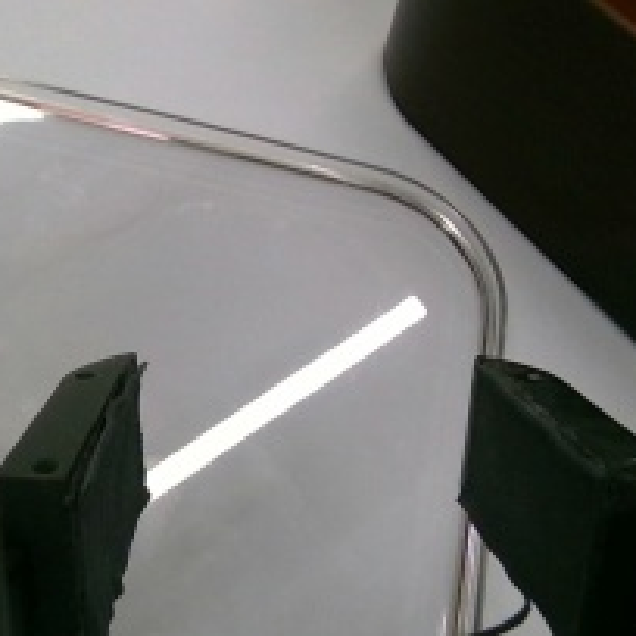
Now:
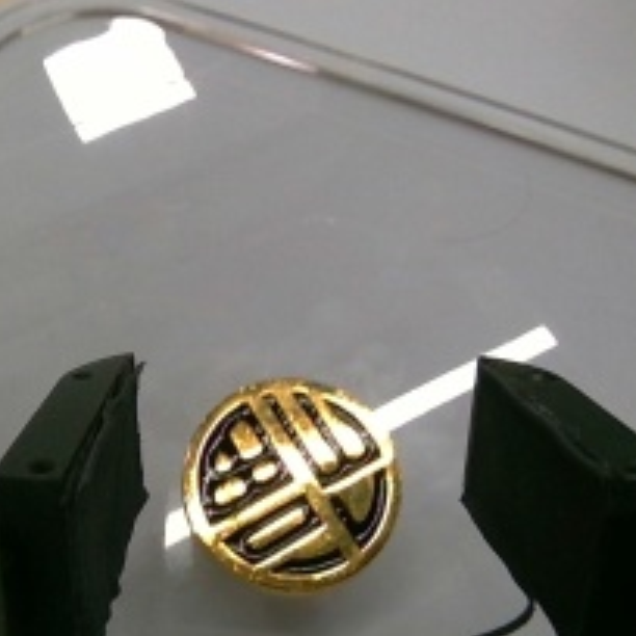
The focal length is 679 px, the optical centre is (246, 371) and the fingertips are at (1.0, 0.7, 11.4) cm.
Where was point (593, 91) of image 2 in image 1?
[241, 90]
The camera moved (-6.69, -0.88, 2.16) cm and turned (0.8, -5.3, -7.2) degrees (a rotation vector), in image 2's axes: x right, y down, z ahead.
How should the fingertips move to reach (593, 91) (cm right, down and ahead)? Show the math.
In image 1: (241, 90)
Lens distortion: small
With the camera's turn undone = (241, 90) rotated by (-0.8, 5.3, 7.2) degrees = (338, 105)
Disparity in x = 338 - 593 = -255 px
Pixels from centre = 338 - 246 = 92 px
Depth = (focal length * move right - pixels from centre * move ahead) / disparity = (679 * (-6.69) - 92 * 2.16) / (-255) = (-4542.51 - 198.72) / (-255) = -4741.23 / (-255) = 18.6 cm
Right of the camera = (x - centre x) * depth / focal length = (593 - 246) * 18.6 / 679 = 9.5 cm
Down from the camera = (y - centre y) * depth / focal length = (91 - 371) * 18.6 / 679 = -7.7 cm
From the fingertips = (right, down, depth) - fingertips = (9.5, -7.7, 18.6) - (1.0, 0.7, 11.4) = (8.5, -8.4, 7.2) cm
Between the fingers? no
